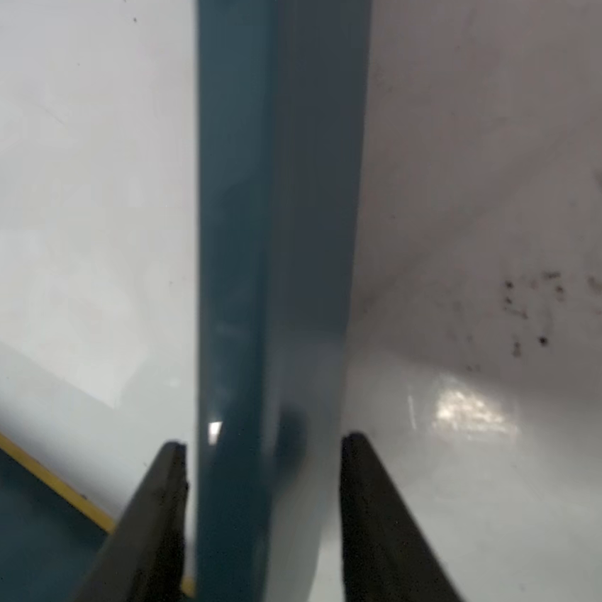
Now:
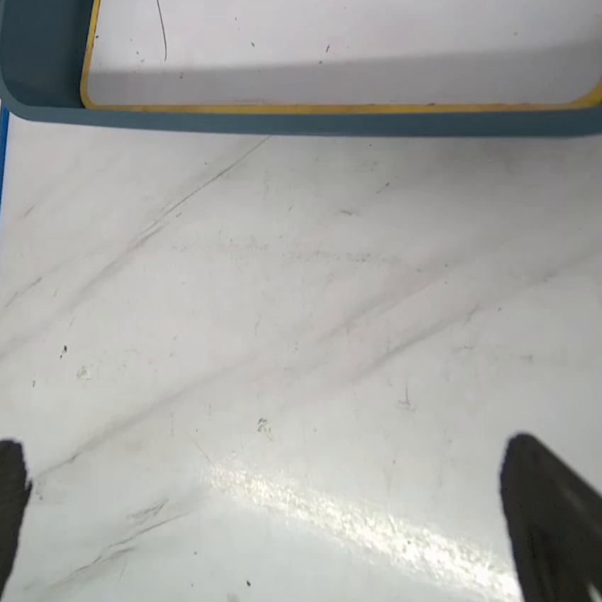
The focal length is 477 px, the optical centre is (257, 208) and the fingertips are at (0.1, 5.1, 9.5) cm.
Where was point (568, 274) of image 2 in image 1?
[398, 294]
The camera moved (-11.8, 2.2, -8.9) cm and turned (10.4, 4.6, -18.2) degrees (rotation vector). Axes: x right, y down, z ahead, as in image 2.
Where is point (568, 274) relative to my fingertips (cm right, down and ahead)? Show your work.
In image 1: (398, 294)
Lens distortion: small
Corrected for the turn = (398, 294) rotated by (-10.4, -4.6, 18.2) degrees = (316, 420)
Parallax in x = 316 - 568 = -252 px
Pixels from centre = 316 - 257 = 59 px
Depth = (focal length * move right - pixels from centre * move ahead) / parallax = (477 * (-11.8) - 59 * (-8.9)) / (-252) = (-5628.6 - (-525.1)) / (-252) = -5103.5 / (-252) = 20.3 cm
Right of the camera: about 13.3 cm
Down from the camera: about 2.6 cm
Offset = (right, down, depth) - fingertips = (13.3, 2.6, 20.3) - (0.1, 5.1, 9.5) = (13.2, -2.5, 10.8) cm
Is that point where the fingertips would close? no
